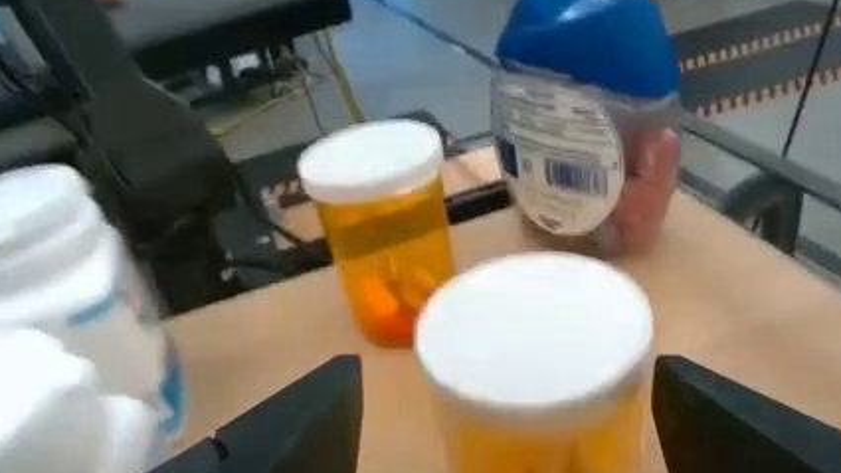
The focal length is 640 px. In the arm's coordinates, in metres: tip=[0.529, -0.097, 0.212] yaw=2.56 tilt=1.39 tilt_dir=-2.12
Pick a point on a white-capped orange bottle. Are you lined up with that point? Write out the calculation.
White-capped orange bottle: pixel (533, 426)
Where the gripper would land if it went straight down: (523, 434)
Gap right in the image ≈ 0.002 m
Gap up in the image ≈ 0.000 m
Image right, in the arm's axes = (cos(yaw), sin(yaw)) = (cos(2.56), sin(2.56)) = (-0.836, 0.549)
Image up, in the arm's axes = (-sin(yaw), cos(yaw)) = (-0.549, -0.836)
Move = gap right × image right + gap up × image up = 0.002 × (-0.836, 0.549) + 0.000 × (-0.549, -0.836) = (-0.002, 0.001) m
Target = tip + move = (0.529, -0.097) + (-0.002, 0.001) = (0.527, -0.096) m
Length of the move = √((-0.002)² + 0.001²) = 0.002 m
Lined up (within 0.02 m)? 0.002 < 0.02, so yes
